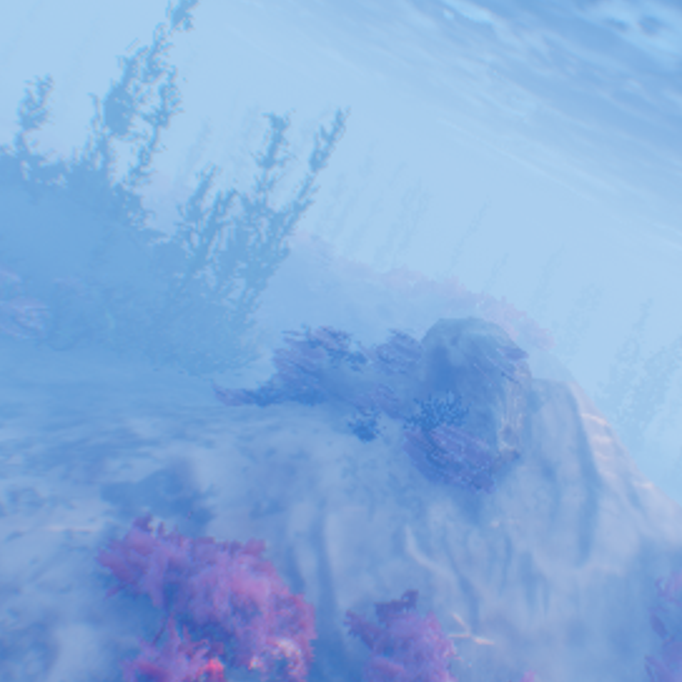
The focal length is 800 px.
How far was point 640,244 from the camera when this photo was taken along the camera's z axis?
6722 cm

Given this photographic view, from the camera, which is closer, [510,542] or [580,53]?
[510,542]

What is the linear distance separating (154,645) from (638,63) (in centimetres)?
1970

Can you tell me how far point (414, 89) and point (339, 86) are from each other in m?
24.8

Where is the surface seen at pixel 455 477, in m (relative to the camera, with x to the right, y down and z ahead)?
(1.92, 2.21, 12.80)

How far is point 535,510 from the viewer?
515 inches

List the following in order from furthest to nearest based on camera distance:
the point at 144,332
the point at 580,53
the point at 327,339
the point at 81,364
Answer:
the point at 580,53 → the point at 144,332 → the point at 81,364 → the point at 327,339

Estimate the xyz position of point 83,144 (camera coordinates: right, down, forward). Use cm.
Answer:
(-1569, -1258, 5590)

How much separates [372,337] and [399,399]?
12.3 meters

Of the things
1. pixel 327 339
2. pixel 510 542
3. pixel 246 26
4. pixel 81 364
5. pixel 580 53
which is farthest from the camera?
pixel 246 26

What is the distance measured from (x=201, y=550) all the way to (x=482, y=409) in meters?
5.57

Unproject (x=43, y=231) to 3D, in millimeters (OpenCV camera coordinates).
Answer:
(-6978, -2658, 21572)

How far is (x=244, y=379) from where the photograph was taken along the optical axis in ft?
71.9

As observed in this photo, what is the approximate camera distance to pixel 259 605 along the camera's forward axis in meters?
10.3

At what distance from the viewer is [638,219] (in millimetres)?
52558

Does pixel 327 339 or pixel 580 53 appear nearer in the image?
pixel 327 339

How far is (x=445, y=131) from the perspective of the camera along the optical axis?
63.5 m

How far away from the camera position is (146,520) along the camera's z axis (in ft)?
35.4

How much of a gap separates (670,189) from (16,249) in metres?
28.3

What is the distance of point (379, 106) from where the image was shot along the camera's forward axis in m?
71.5

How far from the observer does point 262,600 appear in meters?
10.1

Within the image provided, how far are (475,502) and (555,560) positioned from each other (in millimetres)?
1592

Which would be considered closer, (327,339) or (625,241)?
(327,339)
